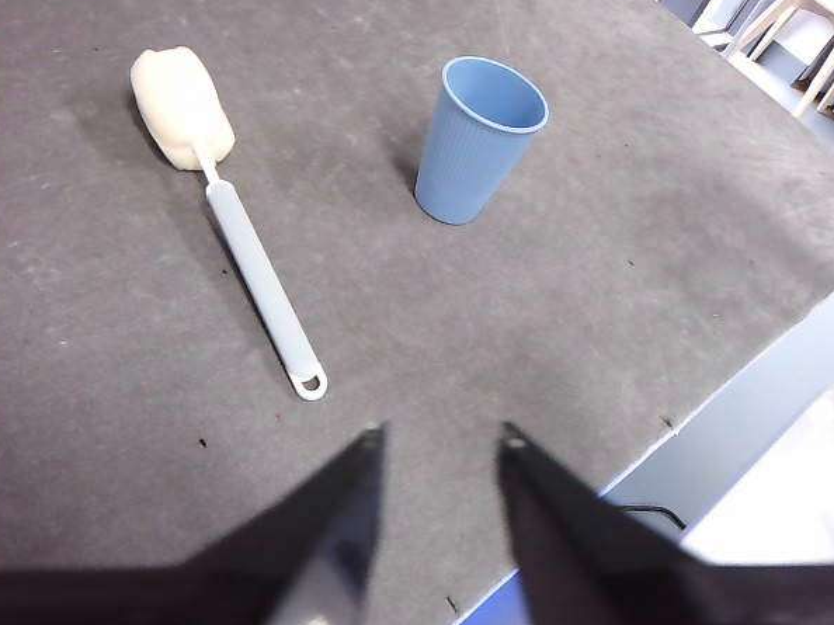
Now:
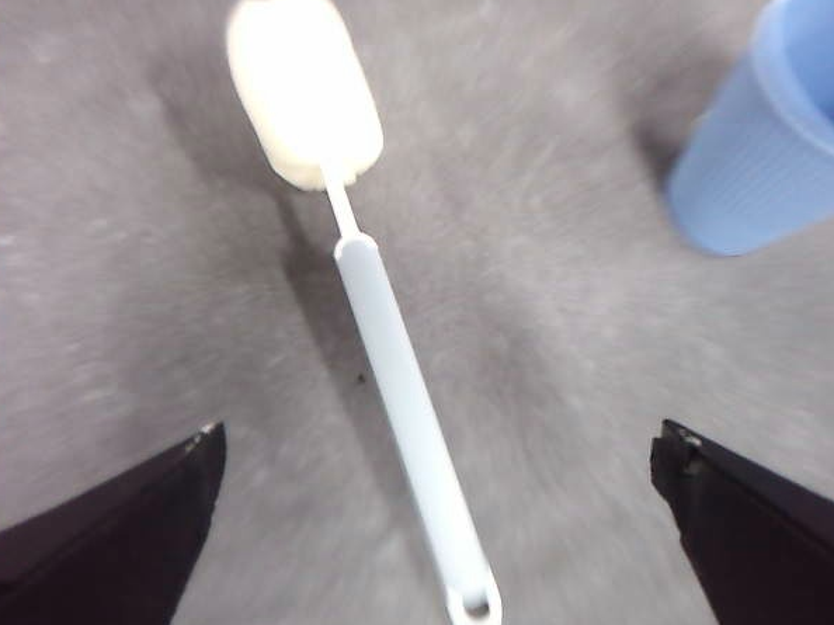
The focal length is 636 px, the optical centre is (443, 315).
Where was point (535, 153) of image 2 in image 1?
[334, 165]
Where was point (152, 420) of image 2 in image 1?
[74, 286]
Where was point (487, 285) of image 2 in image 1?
[307, 227]
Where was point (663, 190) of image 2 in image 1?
[413, 190]
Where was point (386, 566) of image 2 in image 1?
[249, 368]
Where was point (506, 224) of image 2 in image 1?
[317, 197]
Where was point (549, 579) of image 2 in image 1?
[356, 374]
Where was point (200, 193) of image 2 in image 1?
[104, 166]
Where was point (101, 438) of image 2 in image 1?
[36, 295]
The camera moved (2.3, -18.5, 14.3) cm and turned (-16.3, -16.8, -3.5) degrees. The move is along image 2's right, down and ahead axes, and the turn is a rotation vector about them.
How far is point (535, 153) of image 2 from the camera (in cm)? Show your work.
Same point in image 1: (334, 165)
Lens distortion: small
Corrected for the turn = (334, 165) rotated by (16.3, 16.8, 3.5) degrees = (538, -47)
Shift in y = -47 - 153 = -200 px
Pixels from centre = -47 - 315 = -362 px
Depth = (focal length × move down - pixels from centre × move ahead) / shift = (636 × (-18.5) - (-362) × 14.3) / (-200) = (-11766 - (-5176.6)) / (-200) = -6589.4 / (-200) = 32.9 cm
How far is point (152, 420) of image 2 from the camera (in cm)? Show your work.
Same point in image 1: (74, 286)
Lens distortion: small
Corrected for the turn = (74, 286) rotated by (16.3, 16.8, 3.5) degrees = (288, 94)
Shift in y = 94 - 420 = -326 px
Pixels from centre = 94 - 315 = -221 px
Depth = (focal length × move down - pixels from centre × move ahead) / shift = (636 × (-18.5) - (-221) × 14.3) / (-326) = (-11766 - (-3160.3)) / (-326) = -8605.7 / (-326) = 26.4 cm
